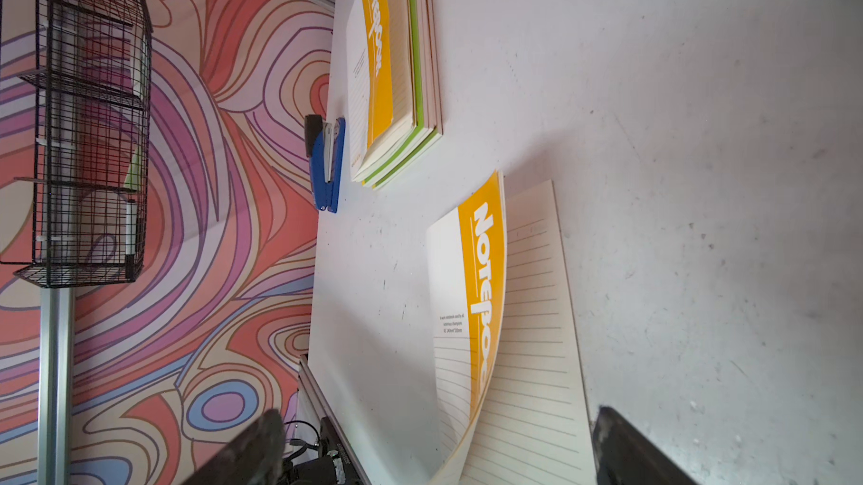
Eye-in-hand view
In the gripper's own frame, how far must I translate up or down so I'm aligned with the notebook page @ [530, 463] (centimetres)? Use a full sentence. The up/down move of the end effector in its own frame that lines it up with the notebook page @ [530, 463] is 12.6 cm down.
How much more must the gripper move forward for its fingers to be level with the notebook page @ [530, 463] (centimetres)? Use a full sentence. Projected onto the approach axis, the distance from the fingertips to the notebook page @ [530, 463] comes to 6.6 cm.
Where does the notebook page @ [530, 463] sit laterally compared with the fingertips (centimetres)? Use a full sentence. With respect to the gripper tips, the lateral displacement of the notebook page @ [530, 463] is 5.7 cm right.
